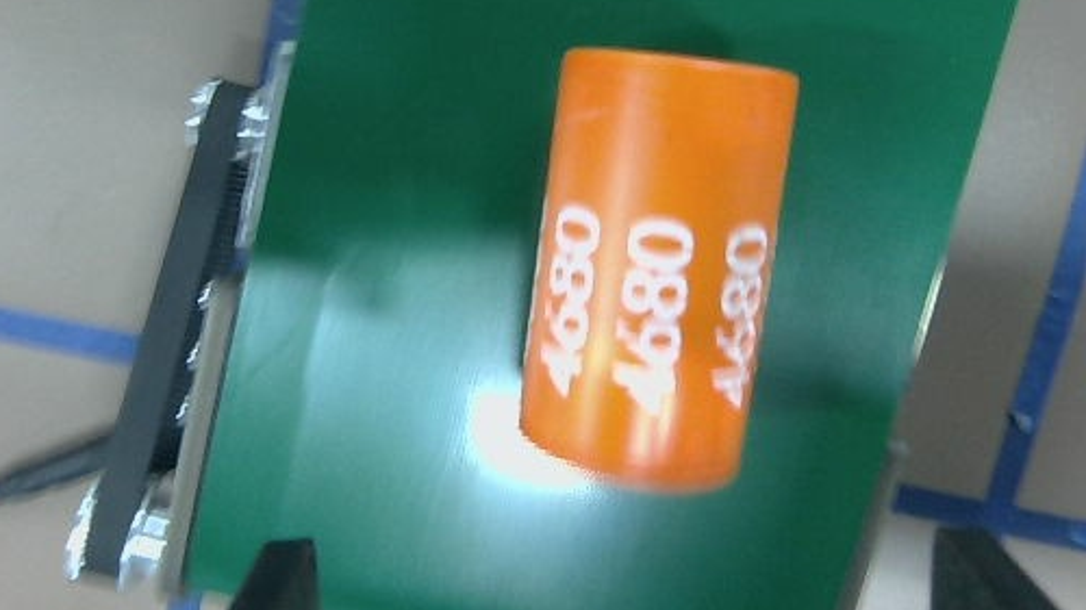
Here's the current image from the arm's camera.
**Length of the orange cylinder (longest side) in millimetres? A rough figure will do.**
75

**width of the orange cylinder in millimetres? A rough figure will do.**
42

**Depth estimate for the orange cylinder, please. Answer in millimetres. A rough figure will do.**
173

